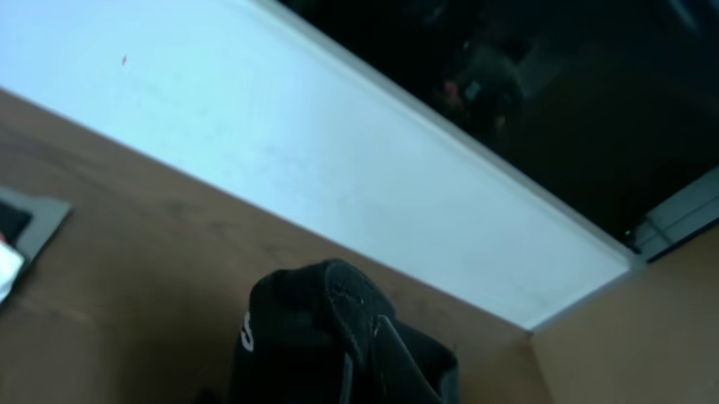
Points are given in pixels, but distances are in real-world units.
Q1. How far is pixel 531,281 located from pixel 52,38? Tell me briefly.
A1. About 116.0 cm apart.

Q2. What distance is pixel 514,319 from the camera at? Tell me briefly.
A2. That's 112.9 cm.

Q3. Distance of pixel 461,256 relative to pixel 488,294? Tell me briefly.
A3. Somewhere around 19.6 cm.

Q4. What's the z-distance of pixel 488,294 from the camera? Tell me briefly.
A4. 104.9 cm from the camera.

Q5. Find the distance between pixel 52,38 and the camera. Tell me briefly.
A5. Depth: 58.8 cm.

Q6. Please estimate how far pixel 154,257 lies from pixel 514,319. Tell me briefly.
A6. Roughly 100.7 cm in a straight line.

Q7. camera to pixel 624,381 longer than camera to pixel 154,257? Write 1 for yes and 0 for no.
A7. 1

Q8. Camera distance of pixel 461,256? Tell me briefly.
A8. Close to 94.2 cm.

